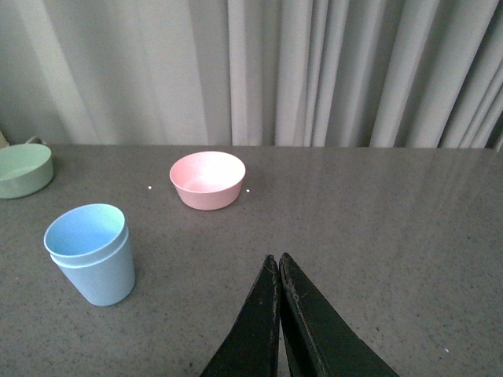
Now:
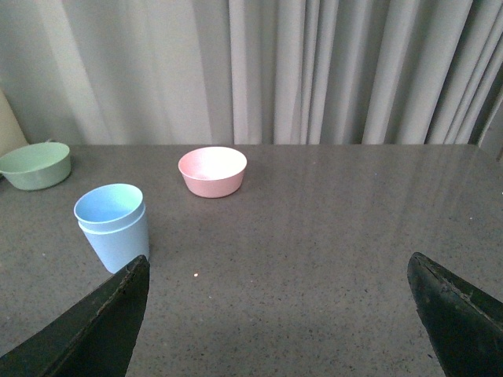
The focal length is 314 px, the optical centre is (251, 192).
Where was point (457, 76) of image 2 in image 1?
[478, 76]
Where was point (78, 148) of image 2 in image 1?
[63, 148]
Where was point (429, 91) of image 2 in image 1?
[446, 92]
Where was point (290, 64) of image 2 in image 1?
[294, 60]
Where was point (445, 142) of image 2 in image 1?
[459, 146]
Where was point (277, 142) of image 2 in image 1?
[278, 143]
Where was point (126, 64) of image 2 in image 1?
[113, 58]
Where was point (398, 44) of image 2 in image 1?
[415, 39]
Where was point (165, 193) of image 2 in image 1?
[155, 204]
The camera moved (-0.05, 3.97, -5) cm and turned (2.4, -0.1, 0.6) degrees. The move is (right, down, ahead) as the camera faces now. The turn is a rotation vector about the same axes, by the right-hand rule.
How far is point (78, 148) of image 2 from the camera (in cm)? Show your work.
Match in image 1: (63, 148)
Lens distortion: small
Without the rotation = (63, 148) rotated by (-2.4, 0.1, -0.6) degrees = (64, 163)
Parallax in y = 163 - 148 = 15 px
Pixels from centre = 163 - 192 = -29 px
Depth = (focal length * move down - pixels from centre * move ahead) / parallax = (314 * 3.97 - (-29) * (-5)) / 15 = (1246.58 - 145) / 15 = 1101.58 / 15 = 73.4 cm
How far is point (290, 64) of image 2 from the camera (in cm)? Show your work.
Match in image 1: (294, 60)
Lens distortion: small
Without the rotation = (294, 60) rotated by (-2.4, 0.1, -0.6) degrees = (293, 75)
Parallax in y = 75 - 64 = 11 px
Pixels from centre = 75 - 192 = -117 px
Depth = (focal length * move down - pixels from centre * move ahead) / parallax = (314 * 3.97 - (-117) * (-5)) / 11 = (1246.58 - 585) / 11 = 661.58 / 11 = 60.1 cm
